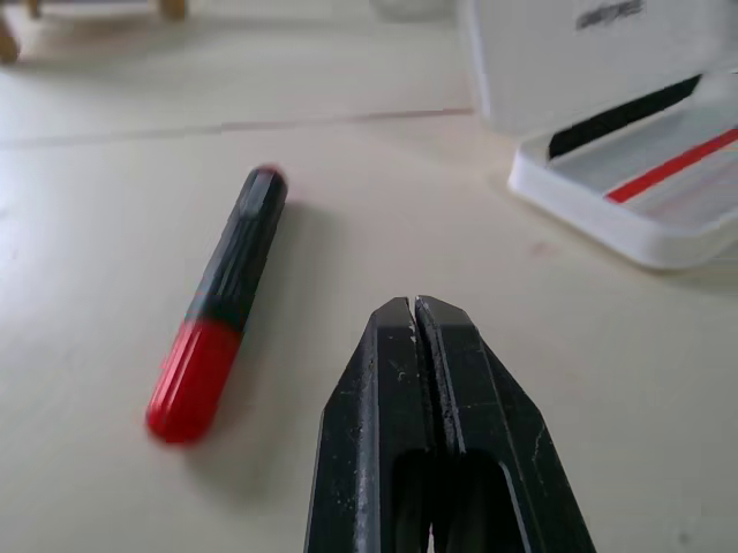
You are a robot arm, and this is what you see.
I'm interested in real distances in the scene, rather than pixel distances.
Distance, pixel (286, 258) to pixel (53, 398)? ~0.084 meters
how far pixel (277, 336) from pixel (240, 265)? ~0.030 meters
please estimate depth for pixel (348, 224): ~0.189 meters
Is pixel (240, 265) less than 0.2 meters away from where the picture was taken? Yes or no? Yes
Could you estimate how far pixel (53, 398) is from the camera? ~0.128 meters
